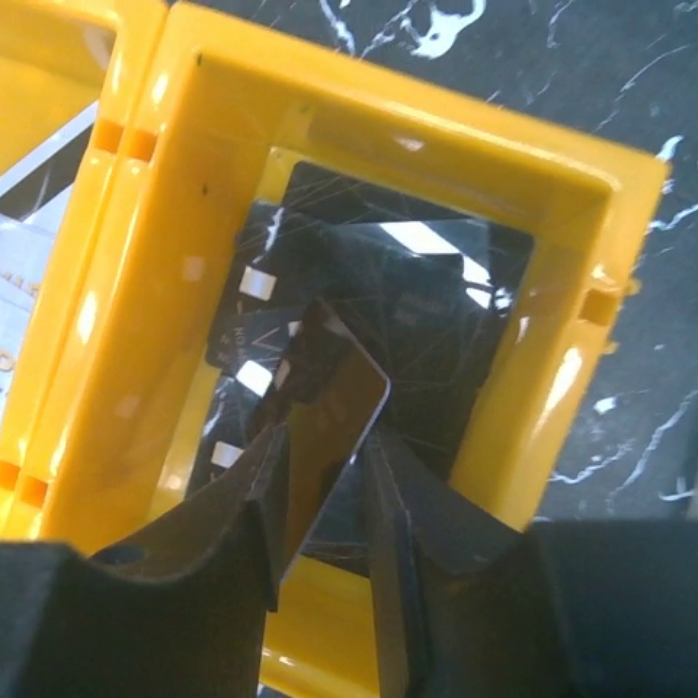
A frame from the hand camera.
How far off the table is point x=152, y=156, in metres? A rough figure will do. 0.07
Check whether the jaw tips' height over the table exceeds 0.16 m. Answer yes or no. no
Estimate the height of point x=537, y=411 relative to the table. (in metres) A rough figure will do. 0.07
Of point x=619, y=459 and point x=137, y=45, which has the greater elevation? point x=137, y=45
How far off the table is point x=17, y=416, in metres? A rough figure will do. 0.07
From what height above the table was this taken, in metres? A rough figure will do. 0.22
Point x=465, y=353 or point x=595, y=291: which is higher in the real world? point x=595, y=291
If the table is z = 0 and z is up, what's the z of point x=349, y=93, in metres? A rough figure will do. 0.07
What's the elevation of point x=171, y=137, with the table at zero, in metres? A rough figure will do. 0.07
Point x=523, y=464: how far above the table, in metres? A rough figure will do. 0.07
